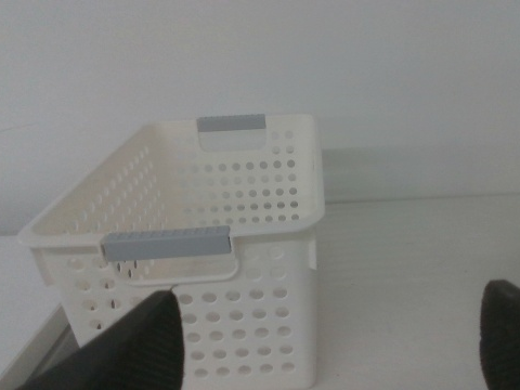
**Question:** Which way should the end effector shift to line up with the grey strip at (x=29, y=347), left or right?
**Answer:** left

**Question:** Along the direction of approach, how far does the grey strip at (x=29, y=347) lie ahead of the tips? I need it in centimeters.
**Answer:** 23.6

